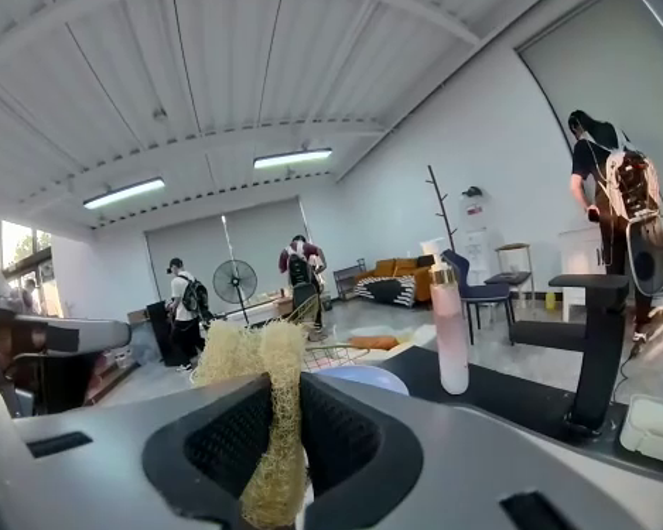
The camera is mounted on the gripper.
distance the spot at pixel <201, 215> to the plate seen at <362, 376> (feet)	14.5
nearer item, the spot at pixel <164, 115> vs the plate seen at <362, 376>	plate seen at <362, 376>
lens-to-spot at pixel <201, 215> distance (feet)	12.2
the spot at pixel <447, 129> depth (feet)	8.0
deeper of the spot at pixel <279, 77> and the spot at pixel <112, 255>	spot at pixel <112, 255>
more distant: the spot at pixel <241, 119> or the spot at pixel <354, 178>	spot at pixel <354, 178>
